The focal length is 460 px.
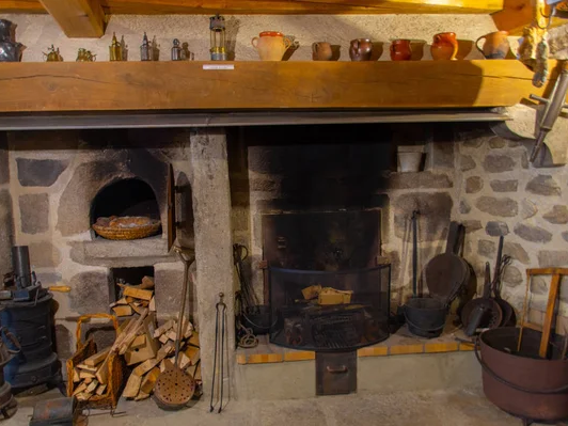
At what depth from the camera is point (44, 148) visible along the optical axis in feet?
8.98

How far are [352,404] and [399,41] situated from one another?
6.21 feet

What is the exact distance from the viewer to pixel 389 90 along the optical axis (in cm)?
214

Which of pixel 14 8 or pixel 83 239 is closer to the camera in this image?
pixel 14 8

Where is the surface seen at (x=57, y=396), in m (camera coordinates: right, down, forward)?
(-1.29, 1.05, 2.64)

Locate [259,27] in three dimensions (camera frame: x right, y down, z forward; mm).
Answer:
(-126, -978, 2429)

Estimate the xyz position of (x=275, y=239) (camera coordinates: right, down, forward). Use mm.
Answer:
(-49, 166, 2862)

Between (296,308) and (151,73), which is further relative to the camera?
(296,308)

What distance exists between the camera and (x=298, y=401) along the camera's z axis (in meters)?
2.51

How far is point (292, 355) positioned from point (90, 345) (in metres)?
1.20

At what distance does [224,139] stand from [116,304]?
1288 mm

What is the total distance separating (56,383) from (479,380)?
8.11 feet

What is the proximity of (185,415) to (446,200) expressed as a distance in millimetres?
2041

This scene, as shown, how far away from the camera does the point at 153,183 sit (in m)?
2.81

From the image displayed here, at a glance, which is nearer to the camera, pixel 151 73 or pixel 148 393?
pixel 151 73

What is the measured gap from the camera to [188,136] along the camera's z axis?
2806 mm

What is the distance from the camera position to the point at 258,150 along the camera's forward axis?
9.21ft

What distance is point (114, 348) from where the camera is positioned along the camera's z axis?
2581 mm

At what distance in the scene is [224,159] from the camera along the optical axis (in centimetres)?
242

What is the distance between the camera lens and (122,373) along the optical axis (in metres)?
2.68

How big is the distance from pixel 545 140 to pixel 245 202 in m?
1.65
